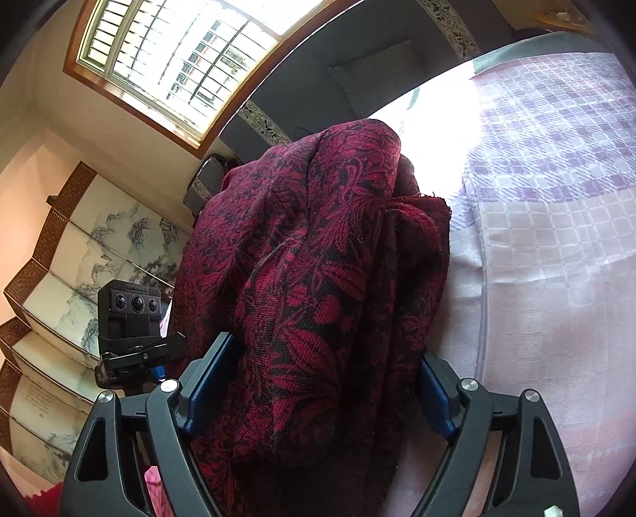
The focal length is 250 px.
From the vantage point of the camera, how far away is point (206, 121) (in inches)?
57.88

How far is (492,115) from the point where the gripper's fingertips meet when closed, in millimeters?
231

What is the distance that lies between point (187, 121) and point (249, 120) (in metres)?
0.77

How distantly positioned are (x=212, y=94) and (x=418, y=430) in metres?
1.98

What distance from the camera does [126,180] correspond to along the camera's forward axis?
158.2 centimetres

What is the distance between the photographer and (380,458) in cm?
8.2

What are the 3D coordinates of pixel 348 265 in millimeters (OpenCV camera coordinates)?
(12, -1, 90)

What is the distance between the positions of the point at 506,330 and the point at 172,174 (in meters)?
2.14

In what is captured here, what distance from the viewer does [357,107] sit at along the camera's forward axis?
868mm

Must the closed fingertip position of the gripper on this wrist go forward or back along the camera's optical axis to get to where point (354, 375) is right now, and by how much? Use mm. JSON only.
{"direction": "back", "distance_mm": 38}

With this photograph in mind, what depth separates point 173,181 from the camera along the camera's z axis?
167.1 centimetres

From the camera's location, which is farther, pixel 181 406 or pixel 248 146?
pixel 248 146

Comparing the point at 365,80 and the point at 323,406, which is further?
the point at 365,80

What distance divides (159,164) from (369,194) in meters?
2.09

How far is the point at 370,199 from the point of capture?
97mm

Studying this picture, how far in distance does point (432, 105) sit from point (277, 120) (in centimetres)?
109.4

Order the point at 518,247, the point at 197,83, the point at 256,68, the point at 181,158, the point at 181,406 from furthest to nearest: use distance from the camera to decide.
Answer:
the point at 181,158, the point at 197,83, the point at 256,68, the point at 518,247, the point at 181,406

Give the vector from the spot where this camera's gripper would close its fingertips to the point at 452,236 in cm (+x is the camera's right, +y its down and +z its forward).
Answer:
(8.4, -5.7, 0.7)

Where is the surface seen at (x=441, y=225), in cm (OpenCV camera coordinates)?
(6.4, -2.2, 11.1)

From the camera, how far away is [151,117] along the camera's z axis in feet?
4.01

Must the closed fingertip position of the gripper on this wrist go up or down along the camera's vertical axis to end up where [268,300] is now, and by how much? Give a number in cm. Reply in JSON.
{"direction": "up", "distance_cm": 2.2}

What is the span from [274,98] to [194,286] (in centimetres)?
121.2

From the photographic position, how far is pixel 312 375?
8.2 centimetres

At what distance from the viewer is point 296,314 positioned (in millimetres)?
90

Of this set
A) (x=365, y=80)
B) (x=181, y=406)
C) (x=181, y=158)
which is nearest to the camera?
(x=181, y=406)

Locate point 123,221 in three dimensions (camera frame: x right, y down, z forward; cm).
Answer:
(-171.1, -41.7, 163.3)

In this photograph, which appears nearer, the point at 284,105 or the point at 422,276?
the point at 422,276
